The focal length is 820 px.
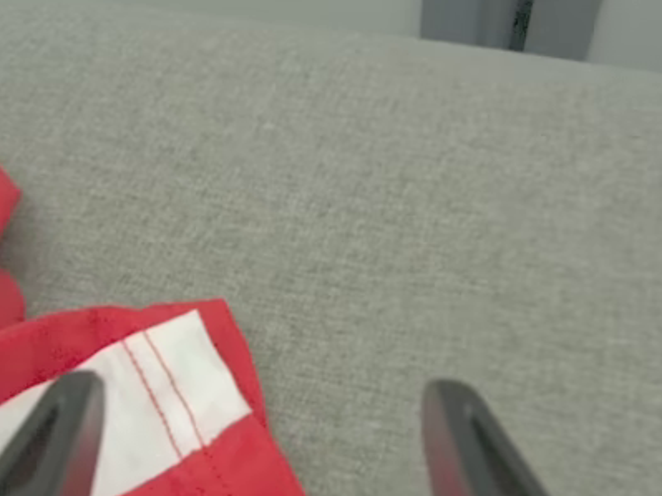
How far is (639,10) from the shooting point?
52.7 cm

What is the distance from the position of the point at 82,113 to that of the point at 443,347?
0.139 m

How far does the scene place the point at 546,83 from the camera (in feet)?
0.869

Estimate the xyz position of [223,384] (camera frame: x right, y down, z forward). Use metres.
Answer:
(-0.022, 0.027, 0.161)

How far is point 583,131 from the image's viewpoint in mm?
244

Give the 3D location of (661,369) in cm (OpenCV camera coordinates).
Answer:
(7.3, 2.7, 18.3)

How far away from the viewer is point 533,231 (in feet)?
0.698

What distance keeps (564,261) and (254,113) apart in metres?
0.103

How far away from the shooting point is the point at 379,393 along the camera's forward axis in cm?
17.9

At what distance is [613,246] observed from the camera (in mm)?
209

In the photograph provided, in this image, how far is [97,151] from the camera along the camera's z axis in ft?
0.786

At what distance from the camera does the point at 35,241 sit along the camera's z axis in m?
0.213

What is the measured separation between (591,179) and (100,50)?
0.546 feet

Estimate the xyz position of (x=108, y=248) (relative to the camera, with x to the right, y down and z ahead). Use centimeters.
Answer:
(-5.8, 0.0, 21.1)

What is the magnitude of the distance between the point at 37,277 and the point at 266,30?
132 millimetres

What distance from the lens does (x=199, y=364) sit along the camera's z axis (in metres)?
0.163

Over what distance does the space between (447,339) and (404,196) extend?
0.161ft
